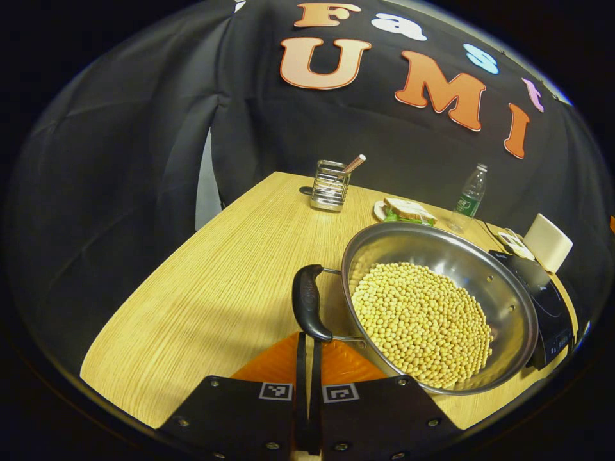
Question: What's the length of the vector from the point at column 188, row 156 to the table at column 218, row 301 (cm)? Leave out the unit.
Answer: 60.5

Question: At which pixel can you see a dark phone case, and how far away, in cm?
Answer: not found

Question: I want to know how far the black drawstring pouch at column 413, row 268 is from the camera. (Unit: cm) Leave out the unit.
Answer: black drawstring pouch not visible

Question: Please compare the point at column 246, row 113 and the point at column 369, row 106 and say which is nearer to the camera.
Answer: point at column 369, row 106

